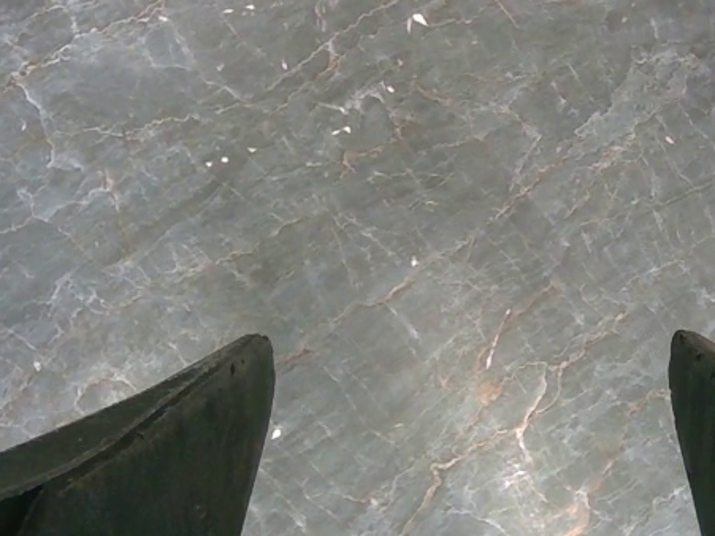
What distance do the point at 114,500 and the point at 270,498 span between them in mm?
256

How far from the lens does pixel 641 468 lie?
359 millimetres

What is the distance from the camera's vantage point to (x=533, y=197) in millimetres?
362

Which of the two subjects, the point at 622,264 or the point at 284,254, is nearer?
the point at 284,254

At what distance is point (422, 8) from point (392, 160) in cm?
8.5

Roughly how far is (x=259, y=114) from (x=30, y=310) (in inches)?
5.26

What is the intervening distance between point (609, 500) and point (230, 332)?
0.22m

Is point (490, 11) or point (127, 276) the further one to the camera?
point (490, 11)

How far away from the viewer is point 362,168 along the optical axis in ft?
1.15

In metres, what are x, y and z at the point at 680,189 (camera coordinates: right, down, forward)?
(0.188, -0.046, 0.374)

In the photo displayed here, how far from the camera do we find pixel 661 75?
37.8 centimetres

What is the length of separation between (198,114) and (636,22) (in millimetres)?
249

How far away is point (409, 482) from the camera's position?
343mm

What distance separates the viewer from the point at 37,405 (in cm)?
32.5

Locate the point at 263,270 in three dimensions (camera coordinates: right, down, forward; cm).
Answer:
(-4.3, 0.1, 34.1)

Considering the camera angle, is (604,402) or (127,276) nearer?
(127,276)

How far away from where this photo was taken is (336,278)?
0.35m

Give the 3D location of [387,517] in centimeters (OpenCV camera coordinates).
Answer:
(1.6, 12.3, 34.0)

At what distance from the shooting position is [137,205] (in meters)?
0.34

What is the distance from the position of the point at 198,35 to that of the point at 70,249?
116 mm

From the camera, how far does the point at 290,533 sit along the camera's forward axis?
1.096 ft
